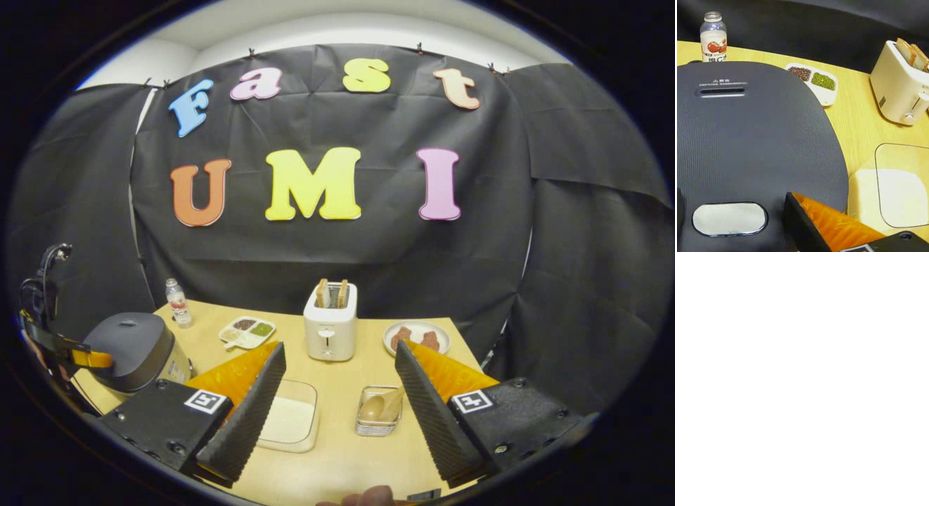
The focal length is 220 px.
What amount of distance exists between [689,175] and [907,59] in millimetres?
496

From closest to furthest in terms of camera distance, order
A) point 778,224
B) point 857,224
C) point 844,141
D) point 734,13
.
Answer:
point 857,224 < point 778,224 < point 844,141 < point 734,13

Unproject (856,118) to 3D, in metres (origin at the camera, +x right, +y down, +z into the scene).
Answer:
(0.129, -0.019, 0.509)

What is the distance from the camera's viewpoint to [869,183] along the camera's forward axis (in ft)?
1.13

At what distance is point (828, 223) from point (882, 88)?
0.48 m

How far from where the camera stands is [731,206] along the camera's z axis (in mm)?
142

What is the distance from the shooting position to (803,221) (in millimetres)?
119

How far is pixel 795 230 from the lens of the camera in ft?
0.42

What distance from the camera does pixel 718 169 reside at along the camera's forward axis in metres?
0.15

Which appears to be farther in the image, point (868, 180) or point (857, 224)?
point (868, 180)

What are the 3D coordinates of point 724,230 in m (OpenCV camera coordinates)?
(-0.049, 0.085, 0.130)

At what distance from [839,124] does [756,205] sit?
14.19 inches

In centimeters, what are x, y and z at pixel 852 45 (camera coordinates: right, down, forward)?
(18.5, -30.4, 69.1)

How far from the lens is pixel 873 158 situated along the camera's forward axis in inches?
16.63

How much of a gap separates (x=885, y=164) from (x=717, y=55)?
17.52 inches

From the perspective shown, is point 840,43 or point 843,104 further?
point 840,43

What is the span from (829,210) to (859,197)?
0.21 meters

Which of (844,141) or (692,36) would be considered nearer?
(844,141)

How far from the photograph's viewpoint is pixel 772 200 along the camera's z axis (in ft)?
0.51

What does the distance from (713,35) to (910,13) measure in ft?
2.14

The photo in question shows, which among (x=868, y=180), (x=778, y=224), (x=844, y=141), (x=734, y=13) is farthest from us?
(x=734, y=13)

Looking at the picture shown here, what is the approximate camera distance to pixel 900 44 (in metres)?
0.47

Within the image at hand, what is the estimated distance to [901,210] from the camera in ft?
1.12
